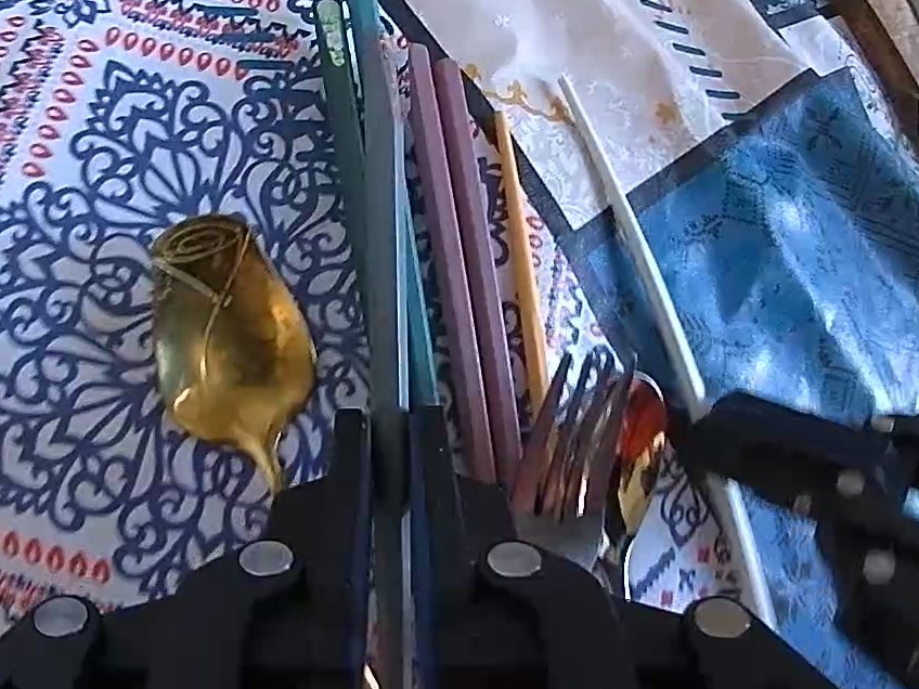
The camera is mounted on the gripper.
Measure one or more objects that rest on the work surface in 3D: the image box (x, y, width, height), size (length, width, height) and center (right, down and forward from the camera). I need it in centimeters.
- gold spoon: [150, 214, 165, 281]; [5.4, 3.2, 1.7]; [-4.6, 0.3, 13.1] cm

